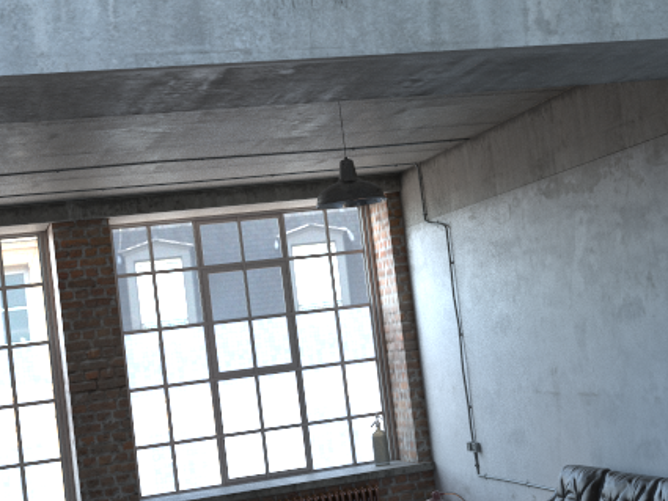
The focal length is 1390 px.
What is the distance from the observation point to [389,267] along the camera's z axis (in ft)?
49.0

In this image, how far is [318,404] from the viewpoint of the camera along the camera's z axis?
15.2 meters

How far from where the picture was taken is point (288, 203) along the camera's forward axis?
1468 centimetres

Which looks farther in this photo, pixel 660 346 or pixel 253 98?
pixel 660 346

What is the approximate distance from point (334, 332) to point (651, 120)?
6637 millimetres

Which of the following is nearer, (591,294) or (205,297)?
(591,294)

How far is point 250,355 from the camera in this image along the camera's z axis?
49.5 feet

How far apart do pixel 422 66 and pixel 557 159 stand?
4.58 m

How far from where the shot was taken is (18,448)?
49.3 ft

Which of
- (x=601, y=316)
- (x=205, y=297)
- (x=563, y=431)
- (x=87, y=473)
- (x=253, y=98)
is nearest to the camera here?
(x=253, y=98)

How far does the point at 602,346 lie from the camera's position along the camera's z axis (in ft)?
34.1

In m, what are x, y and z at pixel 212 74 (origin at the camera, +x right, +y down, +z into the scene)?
(-0.52, -0.77, 6.11)

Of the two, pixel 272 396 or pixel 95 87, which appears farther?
pixel 272 396

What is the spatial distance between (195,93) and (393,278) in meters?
8.47

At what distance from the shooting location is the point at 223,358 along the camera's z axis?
49.2ft

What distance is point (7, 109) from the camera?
638cm

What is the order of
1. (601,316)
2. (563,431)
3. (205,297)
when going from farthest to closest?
(205,297), (563,431), (601,316)

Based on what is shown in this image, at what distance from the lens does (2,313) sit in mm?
14483

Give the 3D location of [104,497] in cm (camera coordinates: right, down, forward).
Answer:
(-223, 240, 1380)

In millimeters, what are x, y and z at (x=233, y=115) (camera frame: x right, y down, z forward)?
(-714, -967, 10030)

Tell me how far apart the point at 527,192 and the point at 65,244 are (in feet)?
16.1

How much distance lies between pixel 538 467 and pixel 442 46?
6.46m

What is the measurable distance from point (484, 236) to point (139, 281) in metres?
4.15
